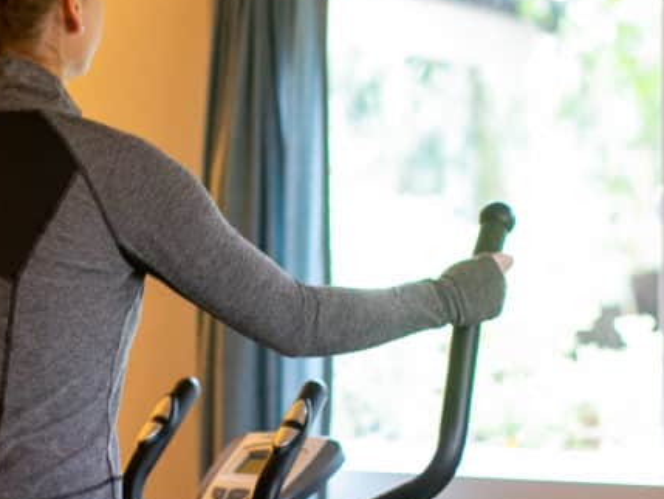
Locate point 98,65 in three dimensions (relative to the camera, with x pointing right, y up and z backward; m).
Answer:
(-0.54, 0.42, -3.49)

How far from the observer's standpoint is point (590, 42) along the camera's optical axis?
10.4 feet

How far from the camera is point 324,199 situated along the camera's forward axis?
10.2 feet

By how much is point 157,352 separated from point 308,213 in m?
0.55

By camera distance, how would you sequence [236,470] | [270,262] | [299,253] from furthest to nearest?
[299,253], [236,470], [270,262]

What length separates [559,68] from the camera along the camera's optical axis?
10.5 ft

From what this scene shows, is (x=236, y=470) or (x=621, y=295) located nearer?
(x=236, y=470)

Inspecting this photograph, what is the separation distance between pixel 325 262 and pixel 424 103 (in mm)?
473

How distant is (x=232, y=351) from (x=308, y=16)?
28.0 inches

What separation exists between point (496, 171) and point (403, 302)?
1.52 m

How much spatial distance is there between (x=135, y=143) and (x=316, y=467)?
2.23 feet

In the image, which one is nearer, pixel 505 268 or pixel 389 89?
pixel 505 268

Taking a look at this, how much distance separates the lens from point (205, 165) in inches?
125

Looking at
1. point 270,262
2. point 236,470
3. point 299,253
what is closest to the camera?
point 270,262

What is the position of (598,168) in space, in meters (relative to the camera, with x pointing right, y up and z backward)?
(0.56, 0.17, -3.17)

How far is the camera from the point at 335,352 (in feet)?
5.60

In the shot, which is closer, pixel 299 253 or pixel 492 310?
pixel 492 310

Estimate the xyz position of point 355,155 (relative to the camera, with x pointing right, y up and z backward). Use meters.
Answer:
(0.05, 0.21, -3.37)

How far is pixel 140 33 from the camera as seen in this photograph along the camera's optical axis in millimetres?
3431

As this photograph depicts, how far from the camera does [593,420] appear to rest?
10.4ft

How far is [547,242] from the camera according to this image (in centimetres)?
321

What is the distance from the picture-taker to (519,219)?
325 centimetres

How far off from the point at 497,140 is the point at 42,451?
1910 millimetres
